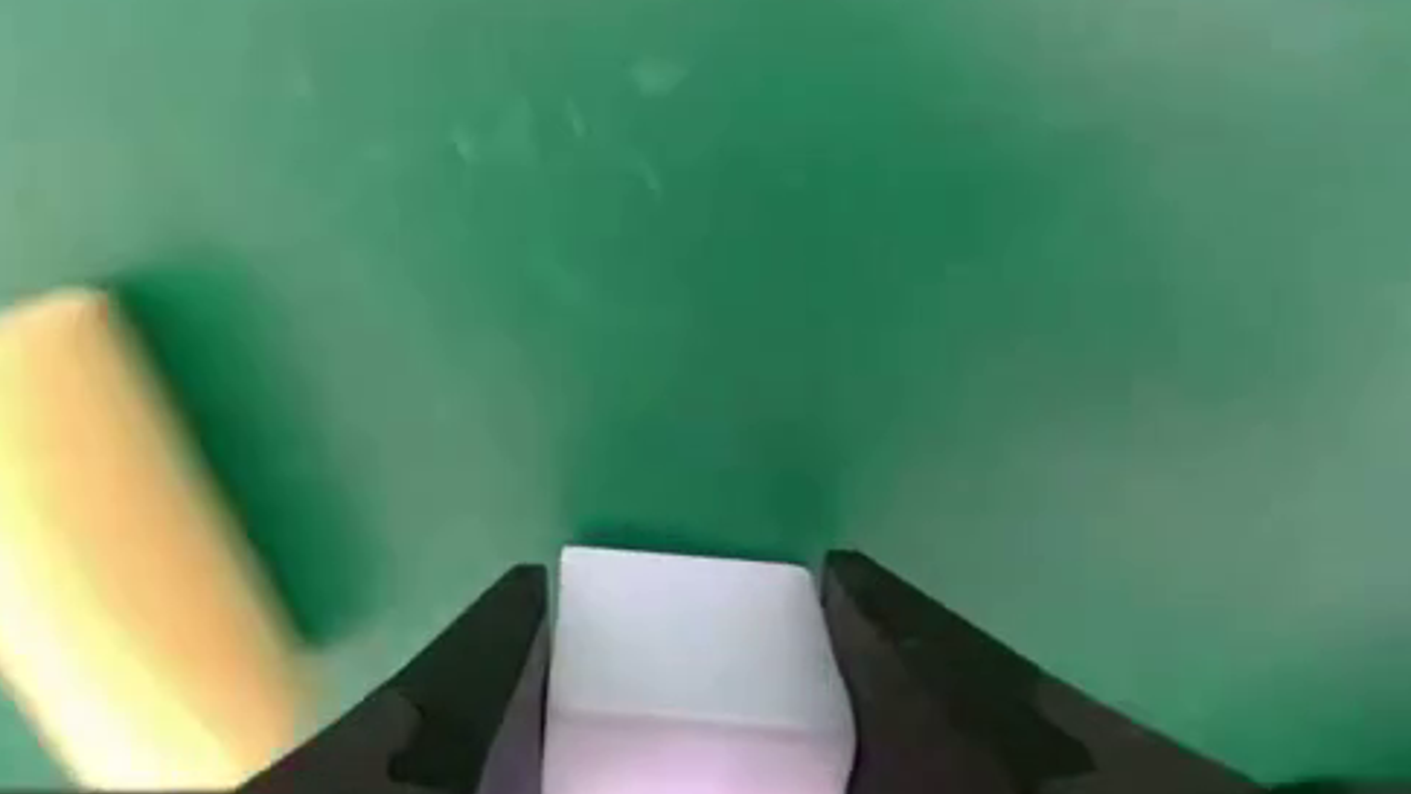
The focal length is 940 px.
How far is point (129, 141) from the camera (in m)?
0.111
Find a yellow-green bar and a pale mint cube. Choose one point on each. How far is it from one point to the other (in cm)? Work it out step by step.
Yellow-green bar: pixel (82, 533), depth ≈ 10.3 cm
Pale mint cube: pixel (690, 693), depth ≈ 8.7 cm
Offset in the image plane ≈ 6.6 cm
Depth offset = 10.3 - 8.7 = 1.6 cm
Total distance = sqrt(offset in the image plane^2 + depth offset^2) = sqrt(6.6^2 + 1.6^2) = 6.8 cm
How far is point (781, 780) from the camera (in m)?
0.086
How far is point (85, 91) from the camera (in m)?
0.109
